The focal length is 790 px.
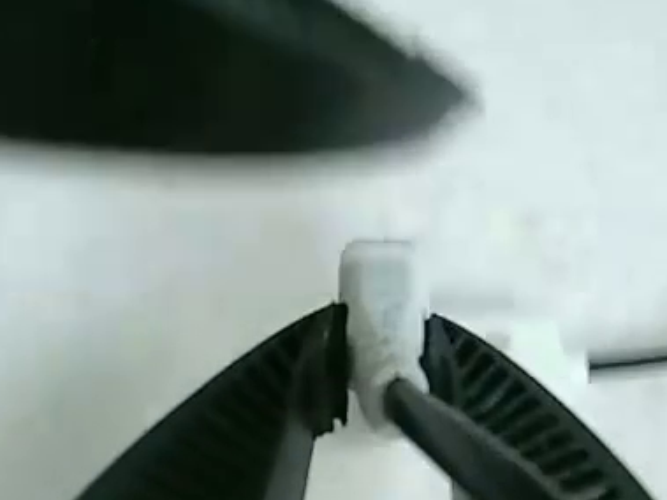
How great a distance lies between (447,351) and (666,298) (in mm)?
122

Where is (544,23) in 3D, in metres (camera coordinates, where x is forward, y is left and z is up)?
(0.268, -0.073, 0.078)

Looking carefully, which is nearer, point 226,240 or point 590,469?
point 590,469

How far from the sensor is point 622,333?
20.7 centimetres

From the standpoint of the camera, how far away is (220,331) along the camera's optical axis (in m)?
0.197

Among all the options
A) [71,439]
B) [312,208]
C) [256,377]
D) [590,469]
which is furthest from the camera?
[312,208]

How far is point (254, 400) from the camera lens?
11.0 cm

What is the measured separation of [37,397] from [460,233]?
11.2 centimetres

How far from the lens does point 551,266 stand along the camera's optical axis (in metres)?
0.216

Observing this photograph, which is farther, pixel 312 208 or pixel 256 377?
pixel 312 208

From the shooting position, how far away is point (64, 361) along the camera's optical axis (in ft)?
0.623

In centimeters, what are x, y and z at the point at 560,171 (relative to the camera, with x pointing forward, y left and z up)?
(23.4, -6.8, 2.4)

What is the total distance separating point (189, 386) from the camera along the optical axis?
7.46 inches

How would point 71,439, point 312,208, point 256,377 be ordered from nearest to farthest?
point 256,377 < point 71,439 < point 312,208

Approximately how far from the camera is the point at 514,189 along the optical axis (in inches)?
8.99

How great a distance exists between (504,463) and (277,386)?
0.145 feet

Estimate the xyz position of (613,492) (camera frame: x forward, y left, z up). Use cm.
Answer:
(8.9, -3.2, -2.8)

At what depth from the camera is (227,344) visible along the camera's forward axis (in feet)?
0.641

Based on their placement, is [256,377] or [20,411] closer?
[256,377]

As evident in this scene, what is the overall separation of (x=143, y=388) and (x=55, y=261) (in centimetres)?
4.0

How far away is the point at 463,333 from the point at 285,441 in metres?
0.034

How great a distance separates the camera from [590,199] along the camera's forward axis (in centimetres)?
22.9

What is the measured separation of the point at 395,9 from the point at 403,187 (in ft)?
0.241
